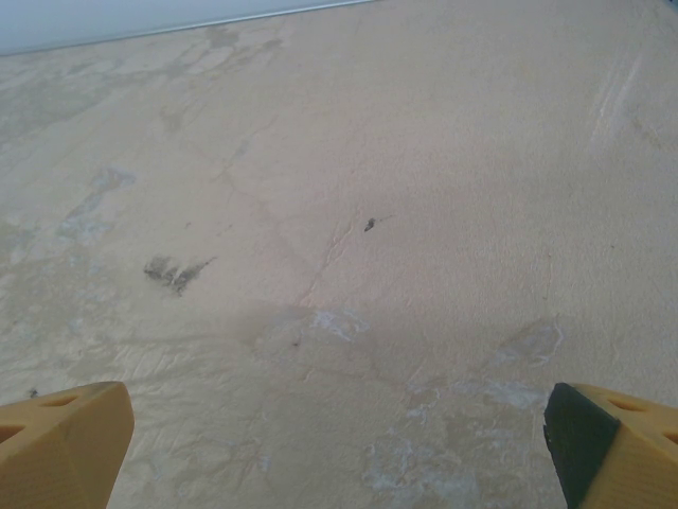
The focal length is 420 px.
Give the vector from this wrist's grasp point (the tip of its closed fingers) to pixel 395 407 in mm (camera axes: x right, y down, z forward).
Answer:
(21, 23, 57)

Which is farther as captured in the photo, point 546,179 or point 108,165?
point 108,165

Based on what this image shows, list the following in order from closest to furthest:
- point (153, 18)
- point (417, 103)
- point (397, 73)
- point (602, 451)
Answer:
point (602, 451) → point (417, 103) → point (397, 73) → point (153, 18)

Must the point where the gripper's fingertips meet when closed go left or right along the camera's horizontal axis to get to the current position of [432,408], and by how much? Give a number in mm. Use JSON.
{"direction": "right", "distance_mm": 34}

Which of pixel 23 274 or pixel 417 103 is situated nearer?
pixel 23 274

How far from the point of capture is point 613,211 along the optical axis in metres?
0.19

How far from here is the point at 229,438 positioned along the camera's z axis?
0.15m

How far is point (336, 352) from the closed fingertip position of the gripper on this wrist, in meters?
0.07

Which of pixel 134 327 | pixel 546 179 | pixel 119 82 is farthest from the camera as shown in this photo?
pixel 119 82

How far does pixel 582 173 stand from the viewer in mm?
208

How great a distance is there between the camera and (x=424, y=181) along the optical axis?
218mm

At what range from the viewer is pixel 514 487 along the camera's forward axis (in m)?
0.13

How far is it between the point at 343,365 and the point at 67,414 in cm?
10.3

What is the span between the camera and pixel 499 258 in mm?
184

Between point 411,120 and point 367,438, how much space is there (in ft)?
0.60

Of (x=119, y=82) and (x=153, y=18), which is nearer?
(x=119, y=82)

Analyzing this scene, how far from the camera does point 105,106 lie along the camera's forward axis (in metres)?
0.31

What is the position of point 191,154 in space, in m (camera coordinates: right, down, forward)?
(-0.090, -0.061, 0.259)

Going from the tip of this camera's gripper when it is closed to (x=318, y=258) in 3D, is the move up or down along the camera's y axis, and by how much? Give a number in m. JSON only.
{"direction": "up", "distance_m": 0.031}

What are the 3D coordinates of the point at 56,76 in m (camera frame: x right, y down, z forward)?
(-0.236, -0.148, 0.349)

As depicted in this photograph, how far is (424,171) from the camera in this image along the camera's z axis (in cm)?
22.3

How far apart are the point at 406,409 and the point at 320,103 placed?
0.661 ft

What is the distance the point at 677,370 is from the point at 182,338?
0.19m

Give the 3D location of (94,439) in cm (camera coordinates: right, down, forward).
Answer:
(-4.8, 3.7, 8.2)

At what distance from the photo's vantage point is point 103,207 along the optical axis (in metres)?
0.24

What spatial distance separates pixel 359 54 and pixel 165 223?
0.19 meters

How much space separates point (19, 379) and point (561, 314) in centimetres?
22.8
